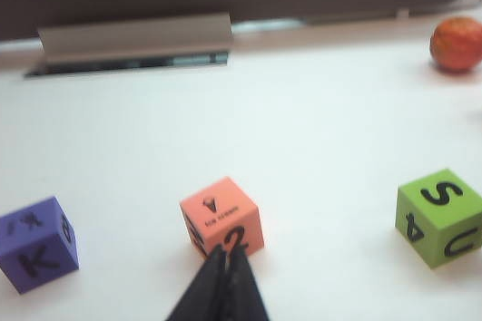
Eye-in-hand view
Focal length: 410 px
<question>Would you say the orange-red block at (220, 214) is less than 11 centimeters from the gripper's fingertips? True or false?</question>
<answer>False.</answer>
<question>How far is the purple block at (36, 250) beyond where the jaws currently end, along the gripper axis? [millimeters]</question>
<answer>163 millimeters.</answer>
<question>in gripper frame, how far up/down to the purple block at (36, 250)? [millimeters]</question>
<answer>204 millimeters down.</answer>
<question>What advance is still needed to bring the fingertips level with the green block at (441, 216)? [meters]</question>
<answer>0.166 meters.</answer>
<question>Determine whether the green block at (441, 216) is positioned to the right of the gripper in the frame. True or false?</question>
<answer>True.</answer>
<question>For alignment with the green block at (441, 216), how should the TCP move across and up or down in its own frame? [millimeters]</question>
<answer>138 millimeters right, 159 millimeters down.</answer>
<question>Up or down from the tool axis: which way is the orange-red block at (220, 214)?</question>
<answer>Down.</answer>
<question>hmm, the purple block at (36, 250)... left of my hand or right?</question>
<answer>Left.</answer>
